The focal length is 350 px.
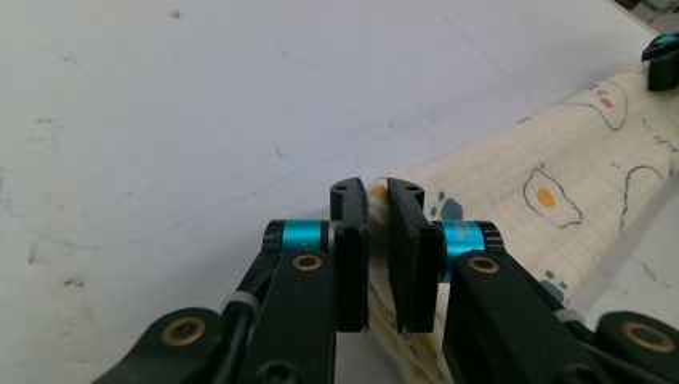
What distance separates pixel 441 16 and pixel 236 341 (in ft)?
0.95

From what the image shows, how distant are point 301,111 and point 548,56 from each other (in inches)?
9.66

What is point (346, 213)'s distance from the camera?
85 millimetres

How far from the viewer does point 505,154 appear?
0.539 feet

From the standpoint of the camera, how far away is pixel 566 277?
0.15m

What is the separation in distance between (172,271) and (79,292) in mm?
26

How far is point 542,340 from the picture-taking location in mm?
51

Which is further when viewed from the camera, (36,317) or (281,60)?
(281,60)

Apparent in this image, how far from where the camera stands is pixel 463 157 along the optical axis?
154mm

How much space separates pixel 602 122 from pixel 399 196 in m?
0.18

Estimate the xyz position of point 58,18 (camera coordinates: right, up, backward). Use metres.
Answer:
(-0.129, 0.080, -0.158)

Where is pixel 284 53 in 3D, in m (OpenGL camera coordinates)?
(-0.031, 0.077, -0.192)

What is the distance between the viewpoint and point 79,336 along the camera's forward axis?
98 mm

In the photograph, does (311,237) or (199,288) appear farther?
(199,288)

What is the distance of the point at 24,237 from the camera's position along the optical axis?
0.11 m

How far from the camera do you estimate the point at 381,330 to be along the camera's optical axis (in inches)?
4.17

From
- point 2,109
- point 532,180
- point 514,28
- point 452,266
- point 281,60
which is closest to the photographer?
point 452,266

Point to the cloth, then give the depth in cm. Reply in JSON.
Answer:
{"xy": [561, 200], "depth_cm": 17.0}
